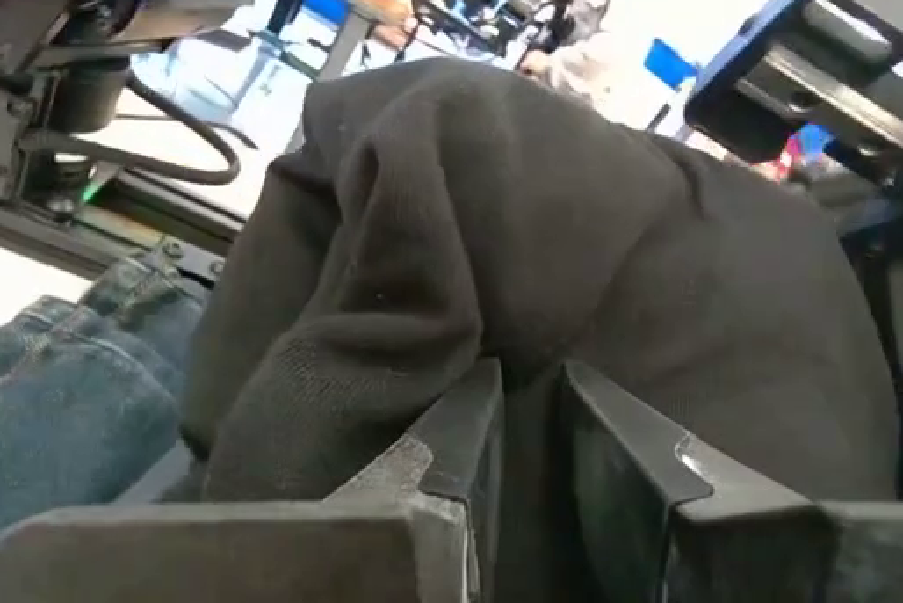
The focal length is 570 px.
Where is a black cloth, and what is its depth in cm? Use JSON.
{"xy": [480, 224], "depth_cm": 10.4}
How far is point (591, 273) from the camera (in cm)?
10.8
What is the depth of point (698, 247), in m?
0.117
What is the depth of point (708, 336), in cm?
11.1
